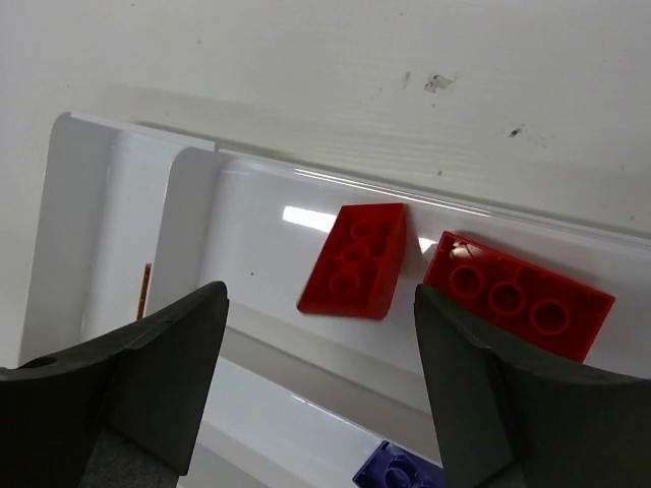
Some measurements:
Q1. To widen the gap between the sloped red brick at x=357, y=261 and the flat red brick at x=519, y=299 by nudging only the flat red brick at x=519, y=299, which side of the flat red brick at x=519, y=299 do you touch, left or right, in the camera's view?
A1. left

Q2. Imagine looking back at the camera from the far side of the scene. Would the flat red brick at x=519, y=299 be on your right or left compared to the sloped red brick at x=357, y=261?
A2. left

